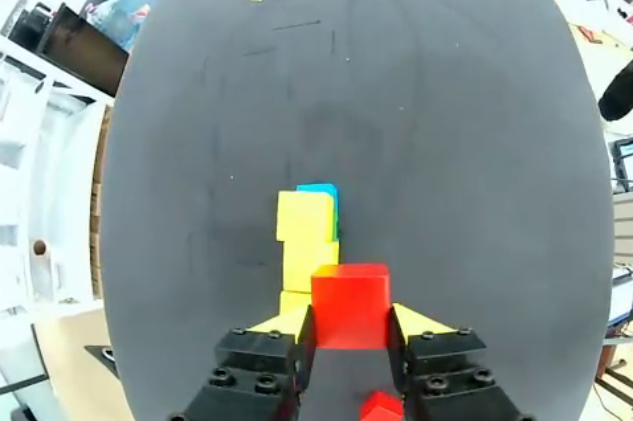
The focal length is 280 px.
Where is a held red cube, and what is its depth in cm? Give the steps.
Pixel: (350, 305)
Edges: (311, 306), (391, 306)
Apparent size = 391 − 311 = 80 px
Real size ≈ 3.1 cm
Distance from the camera = focal length × real size / apparent size = 280 × 3.1 / 80 = 10.8 cm
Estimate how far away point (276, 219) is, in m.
0.257
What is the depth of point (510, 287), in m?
0.234
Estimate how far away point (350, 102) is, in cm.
26.4
